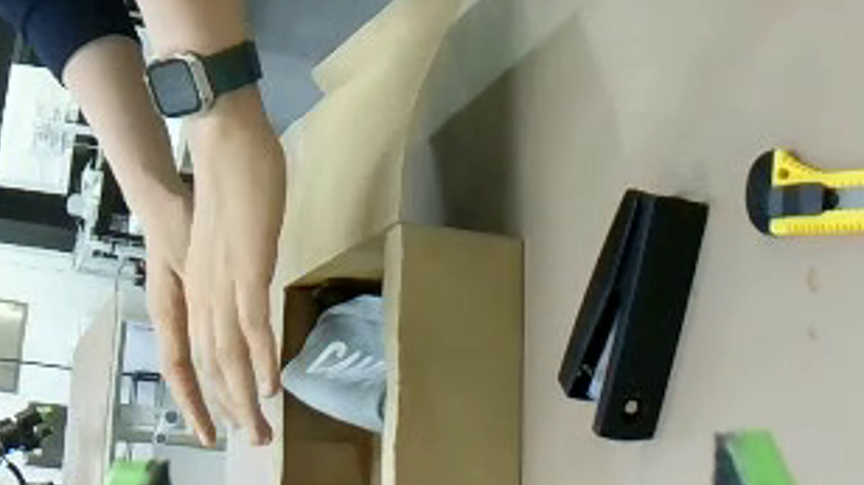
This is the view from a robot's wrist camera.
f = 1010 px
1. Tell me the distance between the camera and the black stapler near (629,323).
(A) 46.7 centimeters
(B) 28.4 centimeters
(A)
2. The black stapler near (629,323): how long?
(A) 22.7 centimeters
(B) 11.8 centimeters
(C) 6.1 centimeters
(B)
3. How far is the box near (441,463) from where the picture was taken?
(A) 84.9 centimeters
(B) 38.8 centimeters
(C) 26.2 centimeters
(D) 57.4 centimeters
(D)
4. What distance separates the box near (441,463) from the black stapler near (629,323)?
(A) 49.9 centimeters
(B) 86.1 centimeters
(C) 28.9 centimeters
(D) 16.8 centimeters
(D)
